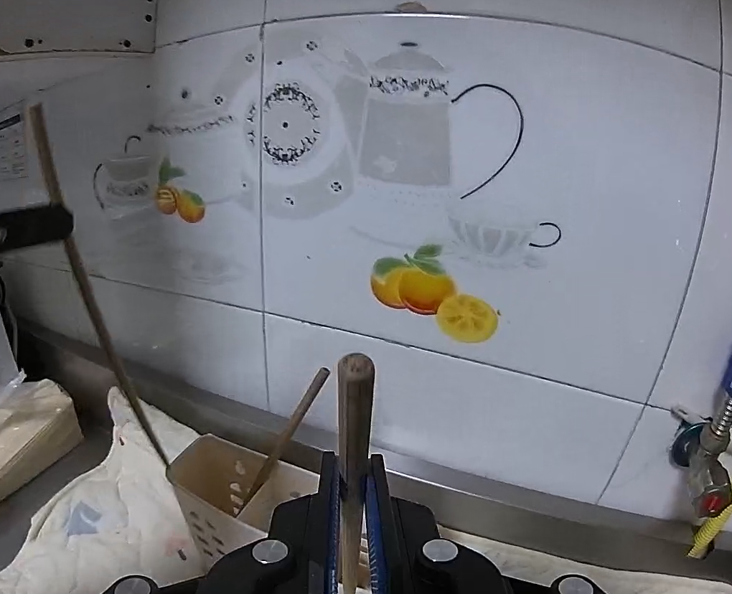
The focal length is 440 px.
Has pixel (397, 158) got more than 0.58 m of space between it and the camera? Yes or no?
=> no
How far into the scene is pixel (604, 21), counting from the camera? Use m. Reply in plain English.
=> About 0.213 m from the camera.
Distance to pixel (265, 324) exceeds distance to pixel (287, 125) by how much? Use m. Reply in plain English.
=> About 0.074 m.
